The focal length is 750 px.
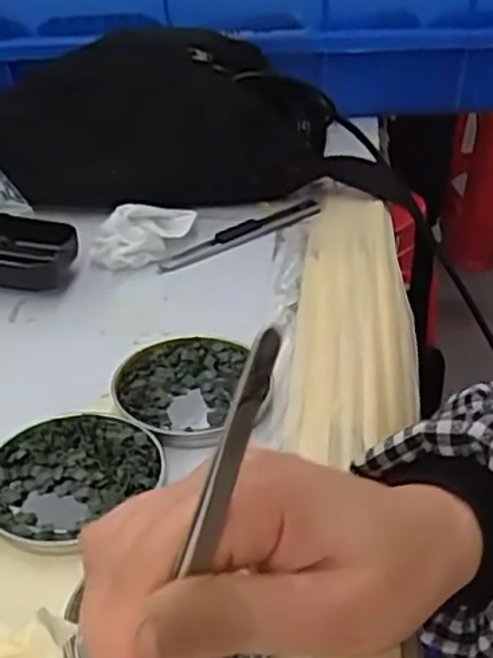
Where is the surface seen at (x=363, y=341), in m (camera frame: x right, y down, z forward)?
(0.067, 0.008, 0.426)

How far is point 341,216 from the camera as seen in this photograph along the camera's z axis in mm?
560

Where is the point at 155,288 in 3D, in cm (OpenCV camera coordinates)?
(-5.4, -2.2, 48.3)

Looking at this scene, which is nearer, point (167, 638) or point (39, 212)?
point (167, 638)

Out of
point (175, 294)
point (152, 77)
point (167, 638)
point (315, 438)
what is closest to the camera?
point (167, 638)

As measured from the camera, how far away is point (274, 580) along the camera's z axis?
0.196 metres

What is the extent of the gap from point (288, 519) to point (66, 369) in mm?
281

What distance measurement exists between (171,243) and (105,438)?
0.609 ft

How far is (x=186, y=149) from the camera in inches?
21.52

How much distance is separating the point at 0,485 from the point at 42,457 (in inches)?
0.88

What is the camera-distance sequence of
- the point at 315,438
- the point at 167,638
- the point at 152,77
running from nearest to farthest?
the point at 167,638 → the point at 315,438 → the point at 152,77

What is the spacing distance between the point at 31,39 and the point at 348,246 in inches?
11.57

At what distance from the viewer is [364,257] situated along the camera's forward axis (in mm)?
514

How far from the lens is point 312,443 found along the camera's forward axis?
35.6 centimetres

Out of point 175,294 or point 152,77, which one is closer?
point 175,294

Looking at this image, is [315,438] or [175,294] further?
[175,294]

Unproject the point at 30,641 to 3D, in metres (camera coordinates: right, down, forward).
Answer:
(-0.071, 0.103, 0.245)

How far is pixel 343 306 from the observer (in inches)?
17.89

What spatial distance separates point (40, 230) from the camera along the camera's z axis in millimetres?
494

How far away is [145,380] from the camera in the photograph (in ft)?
1.307

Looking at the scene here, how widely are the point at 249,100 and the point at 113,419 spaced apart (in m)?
0.269

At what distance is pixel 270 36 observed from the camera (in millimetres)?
645

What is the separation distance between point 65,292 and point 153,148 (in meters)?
0.134
